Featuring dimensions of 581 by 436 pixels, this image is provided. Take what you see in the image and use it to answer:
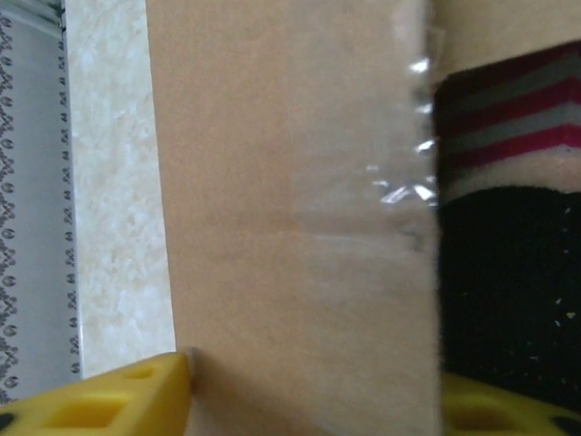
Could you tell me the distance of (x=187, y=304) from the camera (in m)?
0.086

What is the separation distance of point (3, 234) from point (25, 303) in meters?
0.091

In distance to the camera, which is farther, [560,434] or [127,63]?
[127,63]

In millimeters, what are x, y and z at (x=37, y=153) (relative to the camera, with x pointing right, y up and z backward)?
(-350, 89, -551)

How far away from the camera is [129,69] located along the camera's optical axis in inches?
17.53

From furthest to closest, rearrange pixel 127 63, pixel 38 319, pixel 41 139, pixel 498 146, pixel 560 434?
1. pixel 41 139
2. pixel 38 319
3. pixel 127 63
4. pixel 498 146
5. pixel 560 434

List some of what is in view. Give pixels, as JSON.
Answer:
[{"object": "red-and-grey striped cloth", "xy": [534, 98]}, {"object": "black cloth", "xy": [524, 285]}]

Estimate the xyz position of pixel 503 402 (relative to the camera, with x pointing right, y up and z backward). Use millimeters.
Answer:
(37, -32, -70)

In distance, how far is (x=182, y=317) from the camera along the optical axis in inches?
3.43

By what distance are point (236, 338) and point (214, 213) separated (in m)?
0.024

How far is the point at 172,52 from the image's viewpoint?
3.38 inches

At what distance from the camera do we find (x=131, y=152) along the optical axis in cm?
43.3

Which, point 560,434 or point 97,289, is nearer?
point 560,434

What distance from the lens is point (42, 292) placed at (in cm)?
51.6

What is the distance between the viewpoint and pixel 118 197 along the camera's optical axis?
1.443ft

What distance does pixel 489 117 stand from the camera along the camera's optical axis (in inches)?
3.32

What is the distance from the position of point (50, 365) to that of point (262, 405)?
55.0 centimetres

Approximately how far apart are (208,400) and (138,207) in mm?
369
